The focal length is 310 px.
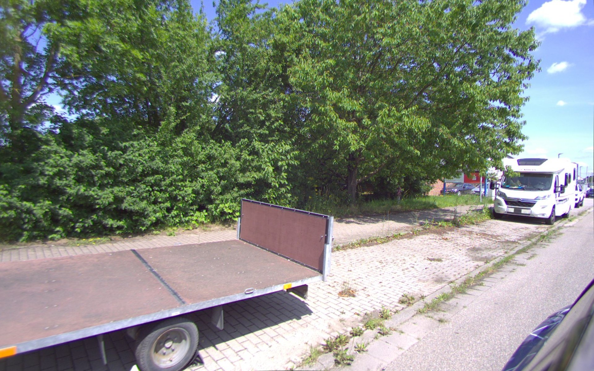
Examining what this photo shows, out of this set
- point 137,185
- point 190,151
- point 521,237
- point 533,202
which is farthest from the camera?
point 533,202

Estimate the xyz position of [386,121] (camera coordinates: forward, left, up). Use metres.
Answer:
(8.22, -2.51, 1.54)

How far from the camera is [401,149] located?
10267 millimetres

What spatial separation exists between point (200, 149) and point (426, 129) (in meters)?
7.13

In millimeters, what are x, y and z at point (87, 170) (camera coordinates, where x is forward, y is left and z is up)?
(5930, 3978, 215)

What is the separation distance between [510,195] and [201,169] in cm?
1260

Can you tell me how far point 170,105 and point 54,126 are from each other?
2518mm

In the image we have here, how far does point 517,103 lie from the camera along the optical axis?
874cm

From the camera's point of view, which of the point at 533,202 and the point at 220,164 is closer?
the point at 220,164

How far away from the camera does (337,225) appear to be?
29.1 ft

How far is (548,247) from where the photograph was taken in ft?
24.7

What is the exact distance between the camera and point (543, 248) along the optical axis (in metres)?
7.55

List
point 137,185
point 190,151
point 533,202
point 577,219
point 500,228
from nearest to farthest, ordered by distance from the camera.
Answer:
1. point 137,185
2. point 190,151
3. point 500,228
4. point 533,202
5. point 577,219

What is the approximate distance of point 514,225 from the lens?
11173 mm

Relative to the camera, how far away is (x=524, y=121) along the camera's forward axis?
925cm

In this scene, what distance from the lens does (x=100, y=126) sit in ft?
23.7

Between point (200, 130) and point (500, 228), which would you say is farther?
point (500, 228)

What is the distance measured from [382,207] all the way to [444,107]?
16.7ft

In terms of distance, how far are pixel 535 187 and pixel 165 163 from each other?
14.2 metres

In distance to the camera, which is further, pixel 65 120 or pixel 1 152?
pixel 65 120

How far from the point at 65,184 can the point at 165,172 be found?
222cm

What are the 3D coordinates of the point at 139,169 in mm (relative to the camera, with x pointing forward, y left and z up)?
(6455, 3232, 252)

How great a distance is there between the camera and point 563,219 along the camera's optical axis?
13604 millimetres
